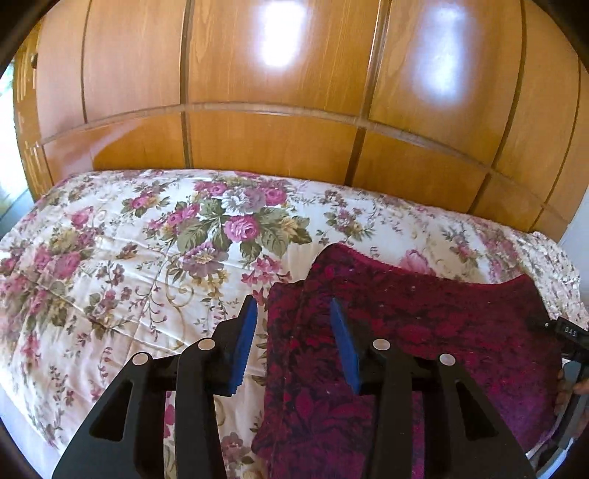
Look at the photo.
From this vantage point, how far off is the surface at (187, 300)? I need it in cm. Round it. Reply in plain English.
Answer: Estimated at 23 cm.
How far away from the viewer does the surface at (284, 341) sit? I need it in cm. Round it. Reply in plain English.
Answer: 17 cm or so.
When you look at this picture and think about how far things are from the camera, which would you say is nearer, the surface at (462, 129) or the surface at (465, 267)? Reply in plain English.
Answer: The surface at (465, 267), by the look of it.
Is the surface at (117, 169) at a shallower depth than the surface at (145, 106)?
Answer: Nope
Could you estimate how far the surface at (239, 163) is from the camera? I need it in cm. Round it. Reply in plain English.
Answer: Roughly 49 cm.
